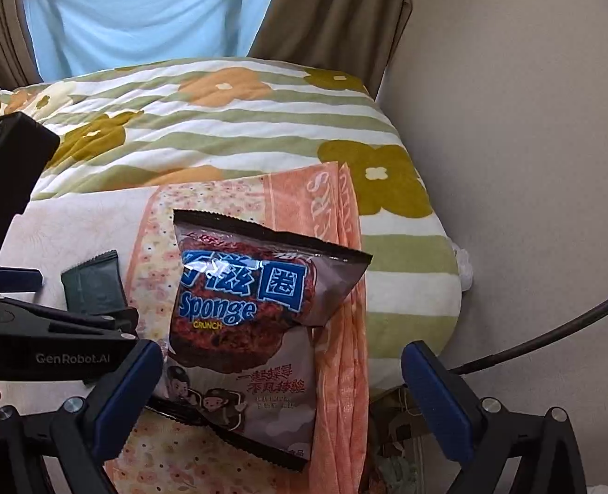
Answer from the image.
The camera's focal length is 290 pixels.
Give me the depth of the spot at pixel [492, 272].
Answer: Close to 590 millimetres.
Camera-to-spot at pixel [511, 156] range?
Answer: It's 546 millimetres away.
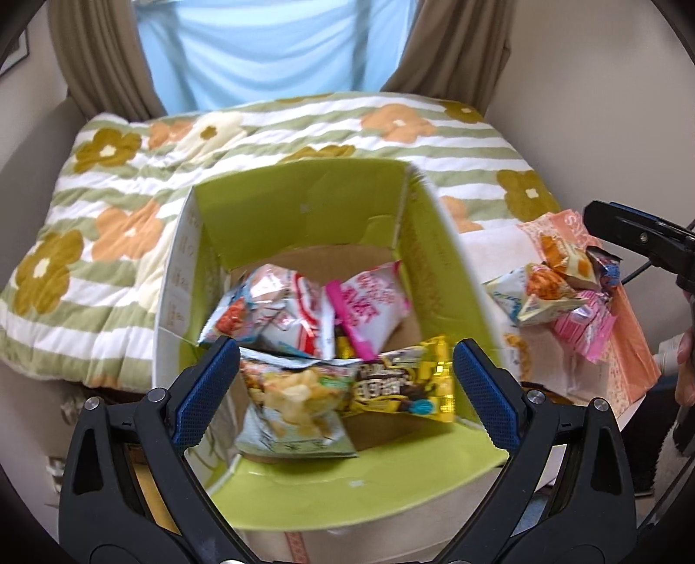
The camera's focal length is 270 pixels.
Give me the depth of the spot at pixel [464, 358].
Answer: Close to 97 millimetres.
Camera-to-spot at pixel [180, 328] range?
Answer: It's 205 millimetres away.
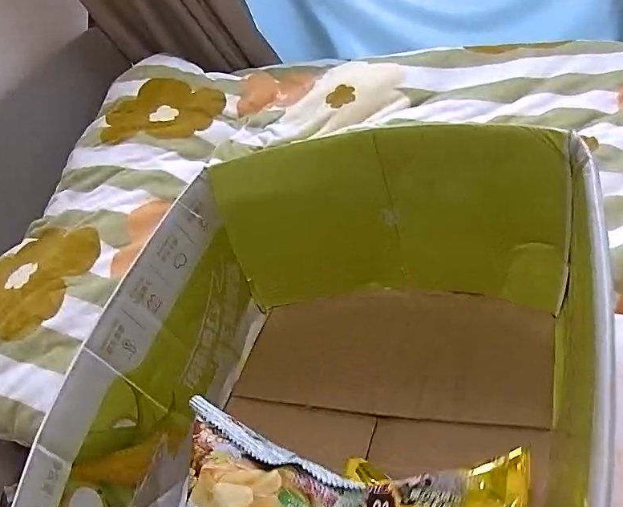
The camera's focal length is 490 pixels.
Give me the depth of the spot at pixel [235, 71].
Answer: Close to 1470 millimetres.
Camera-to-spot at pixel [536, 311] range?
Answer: It's 322 millimetres away.
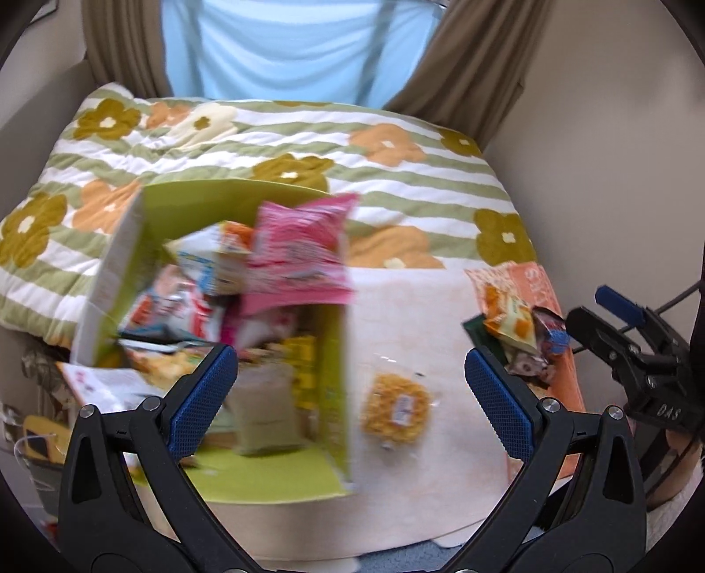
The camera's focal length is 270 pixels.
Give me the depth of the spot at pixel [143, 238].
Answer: Close to 293 millimetres.
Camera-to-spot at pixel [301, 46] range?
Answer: It's 997 millimetres away.
